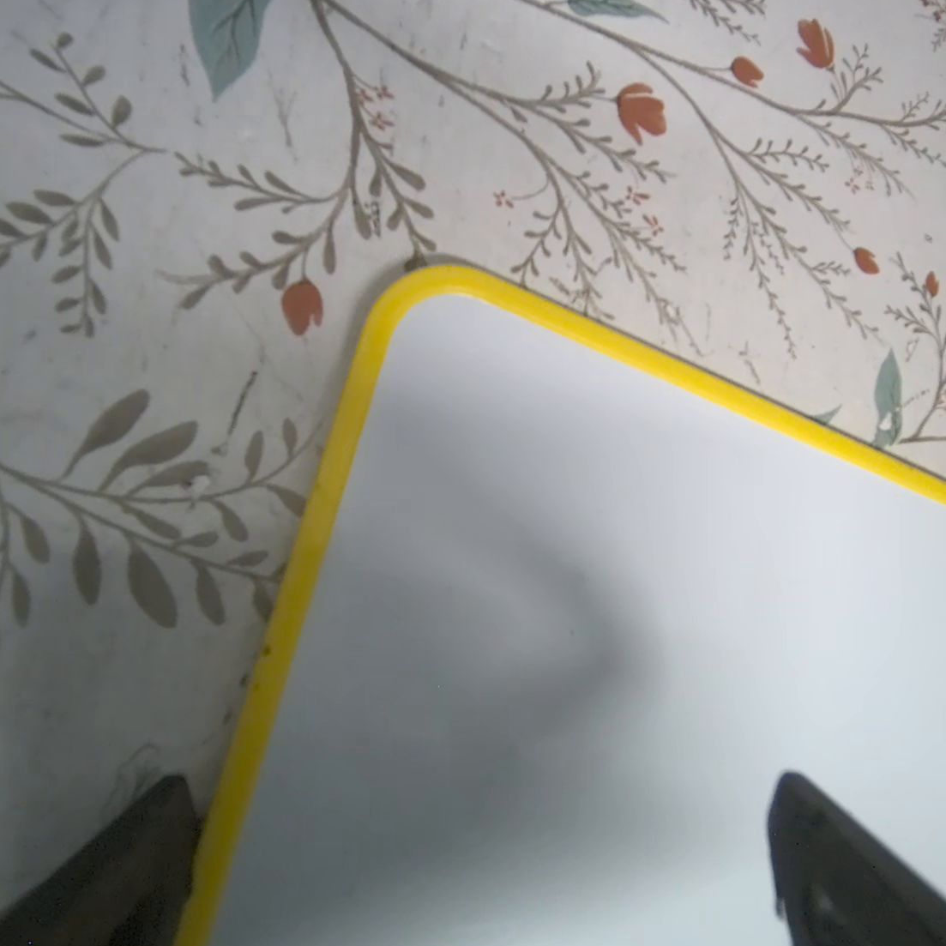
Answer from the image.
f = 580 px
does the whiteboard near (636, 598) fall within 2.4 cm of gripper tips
No
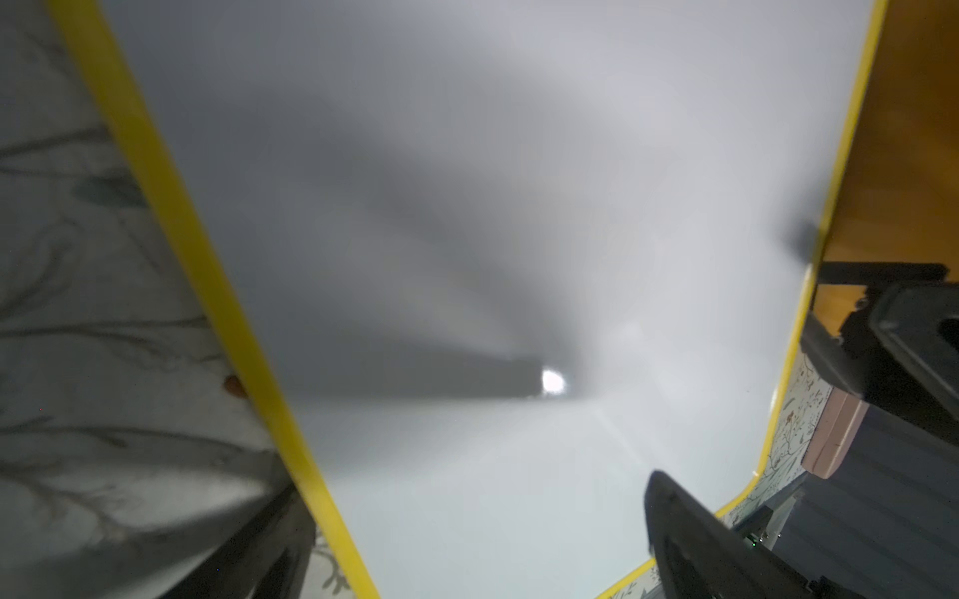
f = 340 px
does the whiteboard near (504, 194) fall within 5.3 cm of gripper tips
No
